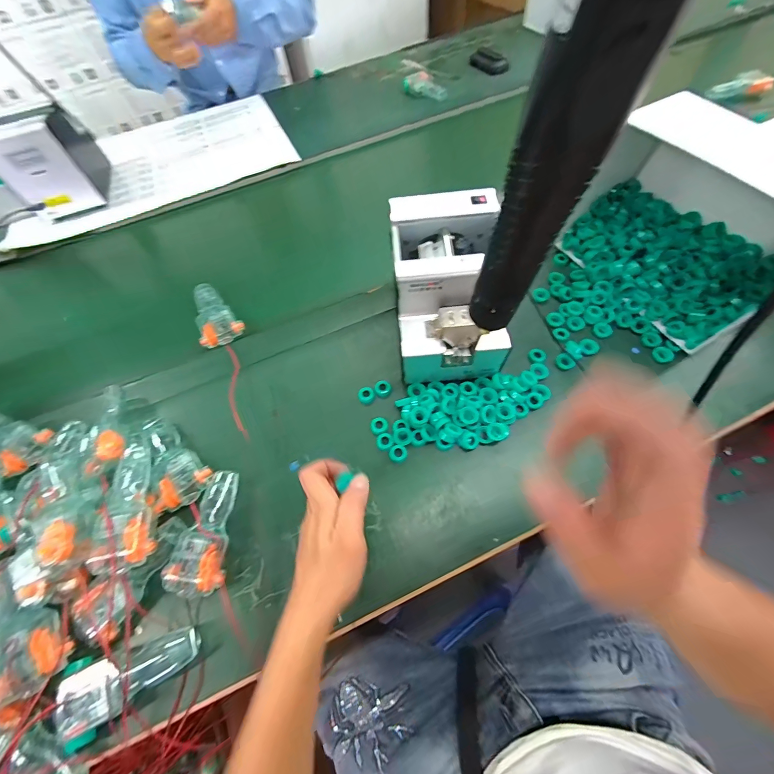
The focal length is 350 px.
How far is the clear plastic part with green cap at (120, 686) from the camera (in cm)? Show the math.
Endpoints: (52, 719), (200, 639)
True size ≈ 15.6 cm
Size in pixels = √((200 − 52)² + (719 − 639)²) = 168 px
Depth = focal length × true size / size in pixels = 350 × 15.6 / 168 = 32.5 cm
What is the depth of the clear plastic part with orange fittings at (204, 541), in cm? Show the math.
Endpoints: (238, 475), (176, 595)
True size ≈ 14.9 cm
Size in pixels = √((238 − 176)² + (595 − 475)²) = 135 px
Depth = focal length × true size / size in pixels = 350 × 14.9 / 135 = 38.6 cm
